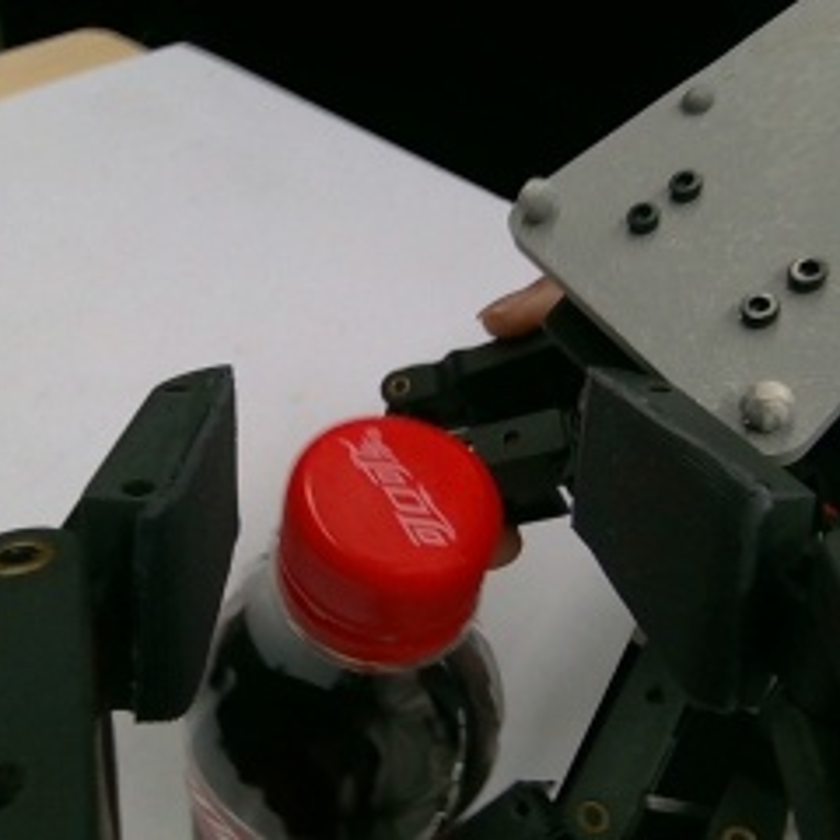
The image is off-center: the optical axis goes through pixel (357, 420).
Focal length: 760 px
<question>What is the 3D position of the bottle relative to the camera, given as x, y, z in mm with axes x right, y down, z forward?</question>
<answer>(-2, 47, 120)</answer>
